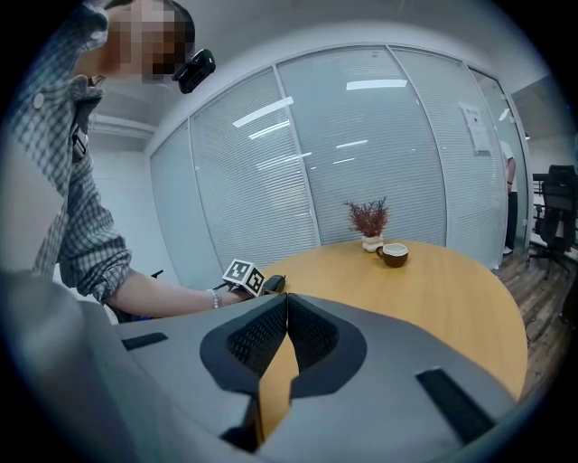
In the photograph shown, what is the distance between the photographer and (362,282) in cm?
41.5

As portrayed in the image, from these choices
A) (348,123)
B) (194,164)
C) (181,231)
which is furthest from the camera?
(181,231)

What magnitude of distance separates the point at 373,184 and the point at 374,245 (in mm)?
467

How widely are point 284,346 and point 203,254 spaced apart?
1.445 meters

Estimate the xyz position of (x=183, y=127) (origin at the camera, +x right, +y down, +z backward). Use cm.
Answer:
(-121.3, -114.9, -108.6)

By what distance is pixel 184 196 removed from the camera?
49.41 inches

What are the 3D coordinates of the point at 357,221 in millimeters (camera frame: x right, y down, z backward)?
(317, -37, -620)

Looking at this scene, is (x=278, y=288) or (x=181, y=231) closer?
(x=278, y=288)

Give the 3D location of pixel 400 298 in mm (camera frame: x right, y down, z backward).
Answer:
(294, 189, -286)

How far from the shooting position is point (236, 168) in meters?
1.038

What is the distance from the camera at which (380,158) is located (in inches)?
29.81

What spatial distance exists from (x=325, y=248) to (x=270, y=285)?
1.607ft

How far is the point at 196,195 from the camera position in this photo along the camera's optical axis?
1202 mm

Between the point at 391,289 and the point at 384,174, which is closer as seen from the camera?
the point at 391,289

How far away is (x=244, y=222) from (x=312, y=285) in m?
0.840

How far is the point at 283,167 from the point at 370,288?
90.7 centimetres

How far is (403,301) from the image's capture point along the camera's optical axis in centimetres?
27.3

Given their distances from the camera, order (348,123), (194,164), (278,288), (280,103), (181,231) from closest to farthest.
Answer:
(278,288) → (348,123) → (280,103) → (194,164) → (181,231)

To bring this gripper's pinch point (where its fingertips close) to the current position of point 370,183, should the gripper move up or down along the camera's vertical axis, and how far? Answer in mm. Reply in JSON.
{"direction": "up", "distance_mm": 358}

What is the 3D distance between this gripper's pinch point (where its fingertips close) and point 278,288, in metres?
0.383

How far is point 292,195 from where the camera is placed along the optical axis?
97.8 centimetres

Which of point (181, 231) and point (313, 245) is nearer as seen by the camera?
point (313, 245)

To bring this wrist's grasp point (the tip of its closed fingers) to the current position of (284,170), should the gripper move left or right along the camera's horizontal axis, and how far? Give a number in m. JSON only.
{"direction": "left", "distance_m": 0.046}

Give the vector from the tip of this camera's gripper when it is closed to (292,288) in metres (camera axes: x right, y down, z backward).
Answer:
(0.010, 0.173, -0.391)

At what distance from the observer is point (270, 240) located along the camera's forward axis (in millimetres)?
1098

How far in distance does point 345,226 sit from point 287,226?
1.390 ft

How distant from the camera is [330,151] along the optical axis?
83.8cm
